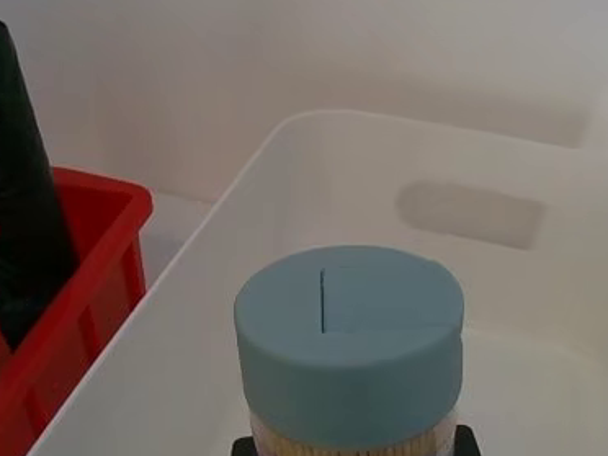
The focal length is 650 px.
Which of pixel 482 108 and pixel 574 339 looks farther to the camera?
pixel 482 108

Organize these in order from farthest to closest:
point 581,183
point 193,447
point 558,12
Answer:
1. point 558,12
2. point 581,183
3. point 193,447

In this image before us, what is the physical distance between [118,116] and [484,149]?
0.25 m

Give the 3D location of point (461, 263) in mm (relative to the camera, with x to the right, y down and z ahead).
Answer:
(83, 19, 335)

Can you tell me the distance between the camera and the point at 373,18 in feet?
1.15

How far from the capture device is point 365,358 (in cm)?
11.0

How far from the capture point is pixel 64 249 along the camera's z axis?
0.30m

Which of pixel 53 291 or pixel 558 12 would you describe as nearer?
pixel 53 291

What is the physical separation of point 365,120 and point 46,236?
0.507ft

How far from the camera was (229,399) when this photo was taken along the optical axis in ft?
0.97

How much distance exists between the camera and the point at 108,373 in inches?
7.29

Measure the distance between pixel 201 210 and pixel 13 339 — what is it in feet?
0.55

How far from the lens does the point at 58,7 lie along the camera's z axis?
15.55 inches

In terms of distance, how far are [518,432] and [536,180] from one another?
0.12 m

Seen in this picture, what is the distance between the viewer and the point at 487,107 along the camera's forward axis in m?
0.36

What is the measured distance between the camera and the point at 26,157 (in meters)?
0.26

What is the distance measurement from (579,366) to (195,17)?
0.29 meters

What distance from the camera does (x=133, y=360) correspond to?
0.20m

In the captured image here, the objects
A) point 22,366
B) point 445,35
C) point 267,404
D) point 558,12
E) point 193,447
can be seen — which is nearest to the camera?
point 267,404

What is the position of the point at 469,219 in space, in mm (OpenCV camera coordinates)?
(84, -4, 322)

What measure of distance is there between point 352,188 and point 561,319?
0.13 meters

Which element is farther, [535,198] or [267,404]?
[535,198]

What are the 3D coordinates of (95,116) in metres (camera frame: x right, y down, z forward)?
(-0.137, -0.073, 0.436)
